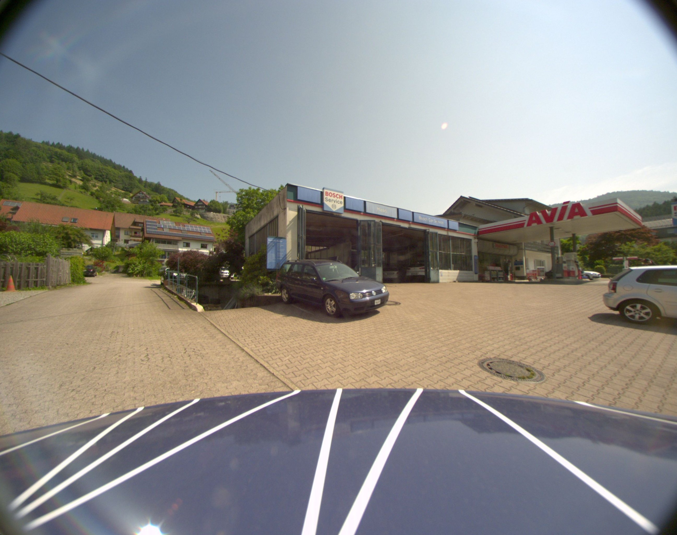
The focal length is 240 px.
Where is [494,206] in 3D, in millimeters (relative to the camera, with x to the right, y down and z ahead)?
(16321, -6717, 25020)

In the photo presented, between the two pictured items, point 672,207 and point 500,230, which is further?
point 500,230

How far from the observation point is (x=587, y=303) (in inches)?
345

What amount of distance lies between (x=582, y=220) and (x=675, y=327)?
13.4 m

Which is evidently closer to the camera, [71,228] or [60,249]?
[60,249]

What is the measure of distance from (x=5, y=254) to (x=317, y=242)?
23145mm

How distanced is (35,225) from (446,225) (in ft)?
201

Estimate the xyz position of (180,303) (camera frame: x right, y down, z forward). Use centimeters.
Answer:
(-637, 133, 951)

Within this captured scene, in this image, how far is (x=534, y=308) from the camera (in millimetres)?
8072

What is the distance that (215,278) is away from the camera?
1860 cm

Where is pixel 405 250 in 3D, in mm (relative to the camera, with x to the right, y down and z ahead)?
(7472, -2275, 27217)

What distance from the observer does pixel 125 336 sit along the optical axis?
5.38 metres

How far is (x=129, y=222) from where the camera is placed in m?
75.6

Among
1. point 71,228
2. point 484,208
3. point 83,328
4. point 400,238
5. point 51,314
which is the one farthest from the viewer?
point 71,228

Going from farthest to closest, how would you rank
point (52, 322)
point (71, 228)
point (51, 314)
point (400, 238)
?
point (71, 228), point (400, 238), point (51, 314), point (52, 322)

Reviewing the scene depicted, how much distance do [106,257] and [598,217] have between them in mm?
65064

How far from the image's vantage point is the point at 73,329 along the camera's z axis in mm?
5848

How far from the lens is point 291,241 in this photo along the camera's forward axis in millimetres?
11455

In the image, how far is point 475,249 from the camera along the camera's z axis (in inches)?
794

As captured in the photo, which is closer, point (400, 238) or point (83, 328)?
point (83, 328)

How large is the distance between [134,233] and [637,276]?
10118cm

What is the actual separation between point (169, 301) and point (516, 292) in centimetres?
1604

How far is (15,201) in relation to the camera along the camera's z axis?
215 ft
